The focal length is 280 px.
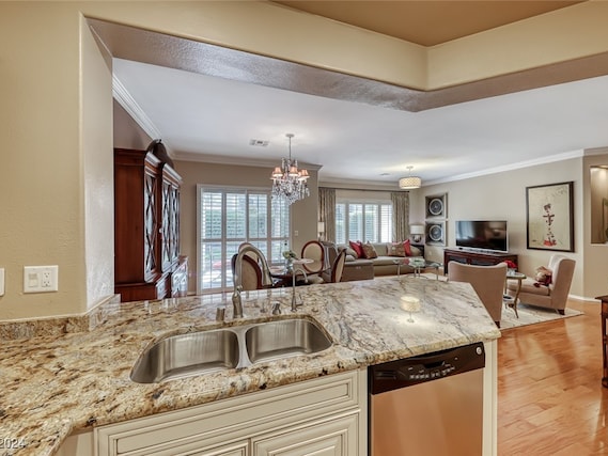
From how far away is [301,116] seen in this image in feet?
10.9

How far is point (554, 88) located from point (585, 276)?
389 centimetres

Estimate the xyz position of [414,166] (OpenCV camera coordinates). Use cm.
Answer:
(240, -135, 607)

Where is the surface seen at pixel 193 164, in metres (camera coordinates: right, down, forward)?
(-2.04, -1.18, 5.25)

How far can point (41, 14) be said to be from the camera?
121 cm

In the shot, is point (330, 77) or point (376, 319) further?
point (330, 77)

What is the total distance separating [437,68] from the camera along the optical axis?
6.03 ft

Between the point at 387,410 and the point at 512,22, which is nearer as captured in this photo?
the point at 387,410

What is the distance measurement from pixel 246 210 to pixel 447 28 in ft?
14.9

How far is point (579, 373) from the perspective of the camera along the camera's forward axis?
8.39 ft

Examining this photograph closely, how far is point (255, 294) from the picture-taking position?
6.22 ft

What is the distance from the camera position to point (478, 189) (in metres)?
6.71

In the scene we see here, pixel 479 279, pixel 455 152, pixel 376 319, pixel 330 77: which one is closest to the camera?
pixel 376 319

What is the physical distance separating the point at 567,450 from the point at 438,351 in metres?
1.44

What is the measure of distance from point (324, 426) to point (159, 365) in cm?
76

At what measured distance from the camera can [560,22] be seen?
1.53 m

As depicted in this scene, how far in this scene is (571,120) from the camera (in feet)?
11.1

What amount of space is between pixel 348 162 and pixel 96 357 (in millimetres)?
5434

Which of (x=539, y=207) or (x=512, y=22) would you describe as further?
(x=539, y=207)

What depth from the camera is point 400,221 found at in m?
8.70

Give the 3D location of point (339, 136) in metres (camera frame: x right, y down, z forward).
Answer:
(0.52, -1.33, 4.06)

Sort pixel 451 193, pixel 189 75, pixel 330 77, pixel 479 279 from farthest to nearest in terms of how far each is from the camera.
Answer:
pixel 451 193
pixel 479 279
pixel 189 75
pixel 330 77

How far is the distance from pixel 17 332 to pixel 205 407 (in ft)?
3.06
